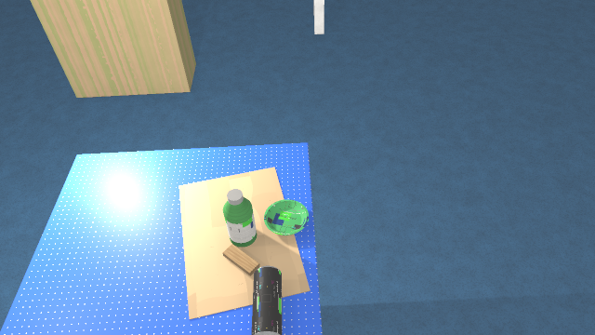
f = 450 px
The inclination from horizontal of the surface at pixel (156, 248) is 0°.
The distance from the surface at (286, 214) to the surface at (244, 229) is 0.125 m.
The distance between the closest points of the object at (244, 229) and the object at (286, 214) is 0.021 m.
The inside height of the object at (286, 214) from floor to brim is 0.012 m.
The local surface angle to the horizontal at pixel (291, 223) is 0°.
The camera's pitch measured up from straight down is 44°.
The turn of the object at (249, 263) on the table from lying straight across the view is 39°.
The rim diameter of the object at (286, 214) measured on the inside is 0.088 m.
